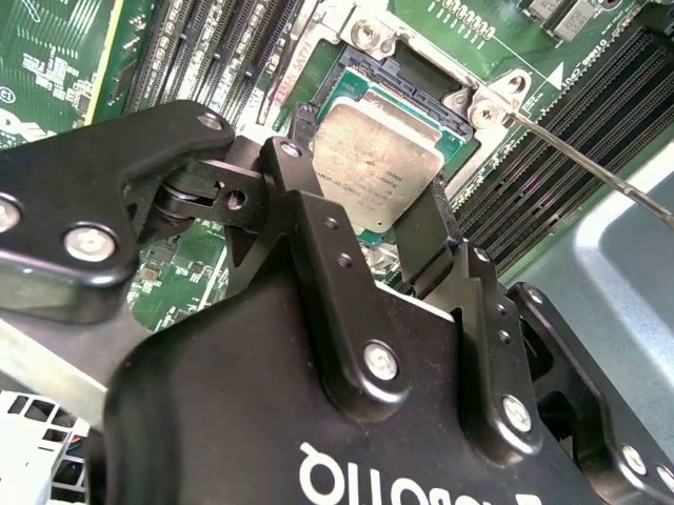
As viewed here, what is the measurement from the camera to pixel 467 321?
0.322ft

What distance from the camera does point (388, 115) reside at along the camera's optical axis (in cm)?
13.6

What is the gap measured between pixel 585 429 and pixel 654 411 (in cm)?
4.9

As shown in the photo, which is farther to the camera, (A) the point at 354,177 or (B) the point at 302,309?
(A) the point at 354,177

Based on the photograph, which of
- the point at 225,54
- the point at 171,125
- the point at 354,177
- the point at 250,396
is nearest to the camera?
the point at 250,396

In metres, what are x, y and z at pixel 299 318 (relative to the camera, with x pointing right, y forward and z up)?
(-0.006, 0.076, -0.012)

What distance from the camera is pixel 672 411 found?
0.12m

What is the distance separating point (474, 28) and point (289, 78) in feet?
0.19

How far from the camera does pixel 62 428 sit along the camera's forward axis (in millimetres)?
222

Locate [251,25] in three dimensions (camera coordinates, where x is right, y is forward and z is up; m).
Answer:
(-0.024, 0.122, 0.066)

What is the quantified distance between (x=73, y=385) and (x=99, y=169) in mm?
38

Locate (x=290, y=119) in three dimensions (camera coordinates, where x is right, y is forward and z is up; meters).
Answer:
(-0.015, 0.140, 0.044)

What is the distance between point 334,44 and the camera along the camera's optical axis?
0.415 ft

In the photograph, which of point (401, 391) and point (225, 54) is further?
point (225, 54)

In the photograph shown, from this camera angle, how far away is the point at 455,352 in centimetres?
9.1

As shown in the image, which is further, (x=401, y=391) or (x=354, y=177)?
(x=354, y=177)

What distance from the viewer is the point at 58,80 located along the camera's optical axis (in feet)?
0.43

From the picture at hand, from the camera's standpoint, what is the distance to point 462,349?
0.09 meters

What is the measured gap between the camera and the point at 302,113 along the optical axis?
0.13 metres

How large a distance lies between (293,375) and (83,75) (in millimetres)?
123

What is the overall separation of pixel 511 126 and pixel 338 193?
6.4 centimetres

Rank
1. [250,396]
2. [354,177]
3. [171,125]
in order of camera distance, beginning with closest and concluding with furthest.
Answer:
1. [250,396]
2. [171,125]
3. [354,177]

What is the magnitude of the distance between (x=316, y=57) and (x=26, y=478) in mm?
235
